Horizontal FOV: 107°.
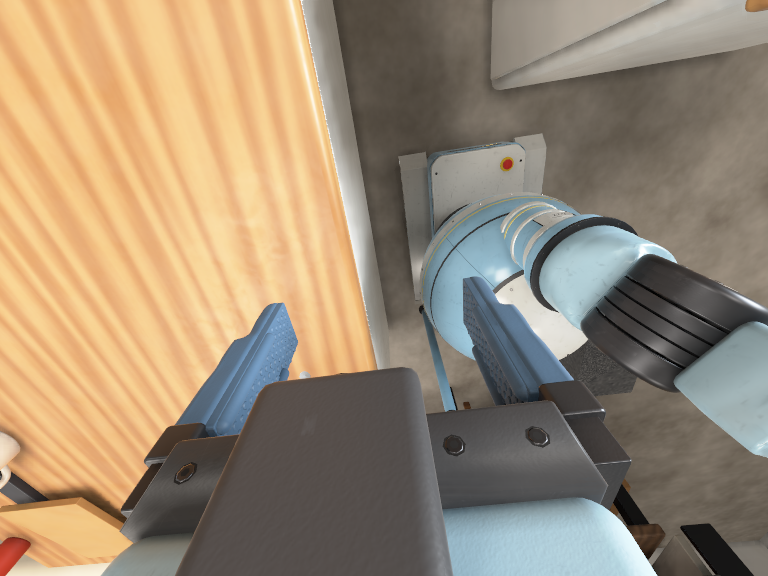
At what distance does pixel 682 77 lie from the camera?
1.071m

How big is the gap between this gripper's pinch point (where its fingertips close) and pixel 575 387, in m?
0.098

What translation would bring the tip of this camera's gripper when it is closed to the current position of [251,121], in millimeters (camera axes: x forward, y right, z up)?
(161, -143, 198)

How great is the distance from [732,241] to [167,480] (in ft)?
7.215

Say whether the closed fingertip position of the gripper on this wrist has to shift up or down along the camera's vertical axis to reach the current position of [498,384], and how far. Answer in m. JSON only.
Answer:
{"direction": "down", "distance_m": 0.024}

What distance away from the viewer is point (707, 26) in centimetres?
46.6

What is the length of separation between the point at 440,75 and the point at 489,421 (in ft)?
4.256

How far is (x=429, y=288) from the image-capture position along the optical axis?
0.825 meters

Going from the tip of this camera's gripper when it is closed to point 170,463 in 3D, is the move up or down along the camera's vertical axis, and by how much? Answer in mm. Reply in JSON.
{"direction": "down", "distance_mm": 29}

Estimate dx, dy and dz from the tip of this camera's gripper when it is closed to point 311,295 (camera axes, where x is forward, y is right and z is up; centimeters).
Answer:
(26.8, -10.3, 0.2)

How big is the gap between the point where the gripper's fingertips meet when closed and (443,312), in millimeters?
652

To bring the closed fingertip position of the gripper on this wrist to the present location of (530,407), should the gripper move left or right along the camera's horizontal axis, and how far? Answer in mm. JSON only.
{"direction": "right", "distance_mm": 39}

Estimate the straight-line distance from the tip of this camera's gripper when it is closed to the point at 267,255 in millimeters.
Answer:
289

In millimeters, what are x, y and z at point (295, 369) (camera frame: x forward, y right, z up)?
(495, -153, -141)

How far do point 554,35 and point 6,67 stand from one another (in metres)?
0.903

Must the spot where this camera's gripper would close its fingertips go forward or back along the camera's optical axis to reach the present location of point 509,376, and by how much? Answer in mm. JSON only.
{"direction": "back", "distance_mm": 67}

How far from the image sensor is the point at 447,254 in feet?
2.507

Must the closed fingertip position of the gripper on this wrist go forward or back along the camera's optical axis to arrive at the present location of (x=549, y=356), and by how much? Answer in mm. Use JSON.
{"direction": "back", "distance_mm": 65}

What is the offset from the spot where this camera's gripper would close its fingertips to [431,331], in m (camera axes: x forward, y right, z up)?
(0.970, 0.192, -0.159)

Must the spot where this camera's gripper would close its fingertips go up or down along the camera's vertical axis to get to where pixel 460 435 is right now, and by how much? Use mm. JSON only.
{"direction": "down", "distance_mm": 20}
